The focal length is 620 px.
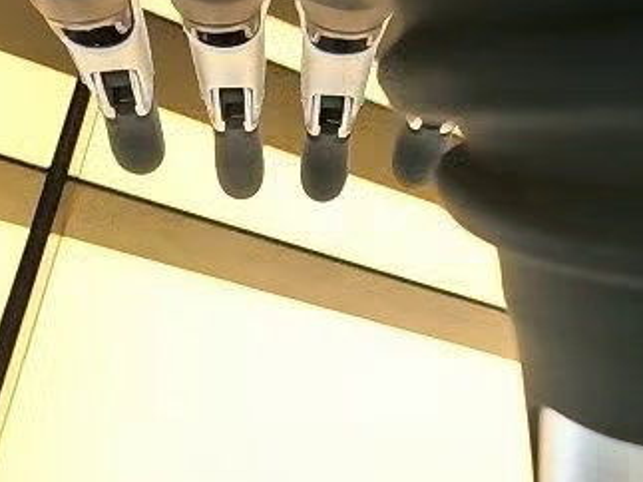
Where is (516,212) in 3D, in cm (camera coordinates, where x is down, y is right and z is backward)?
(-0.3, 2.0, -6.9)

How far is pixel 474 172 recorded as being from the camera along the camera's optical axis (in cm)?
7.2

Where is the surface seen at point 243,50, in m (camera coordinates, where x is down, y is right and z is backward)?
(-0.044, -0.018, -0.149)

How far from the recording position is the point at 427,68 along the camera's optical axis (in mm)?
66

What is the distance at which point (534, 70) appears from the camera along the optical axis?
59mm

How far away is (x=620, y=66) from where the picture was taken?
0.056 metres

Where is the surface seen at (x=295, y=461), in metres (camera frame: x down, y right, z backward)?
(0.216, -0.025, -0.593)

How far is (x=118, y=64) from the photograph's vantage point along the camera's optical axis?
140mm

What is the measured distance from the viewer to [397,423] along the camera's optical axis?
64.0 centimetres

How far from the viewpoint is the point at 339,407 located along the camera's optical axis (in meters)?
0.620

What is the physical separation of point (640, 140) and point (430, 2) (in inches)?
0.89

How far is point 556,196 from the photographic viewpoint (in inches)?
2.58

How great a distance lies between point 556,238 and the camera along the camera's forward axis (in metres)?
0.067
